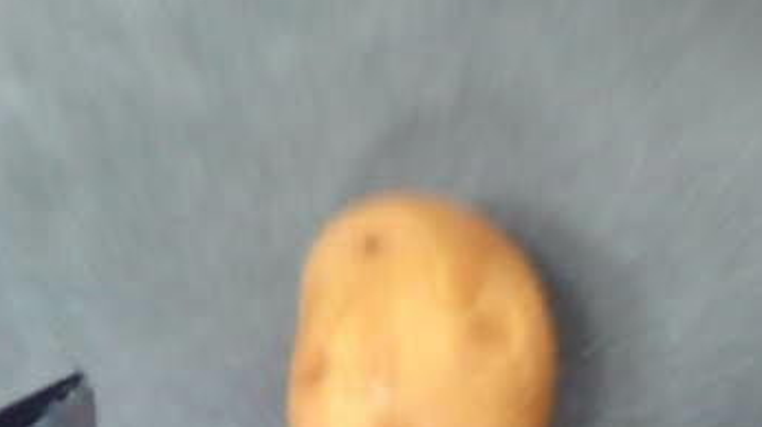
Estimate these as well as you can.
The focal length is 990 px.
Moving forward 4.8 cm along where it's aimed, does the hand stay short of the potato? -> yes
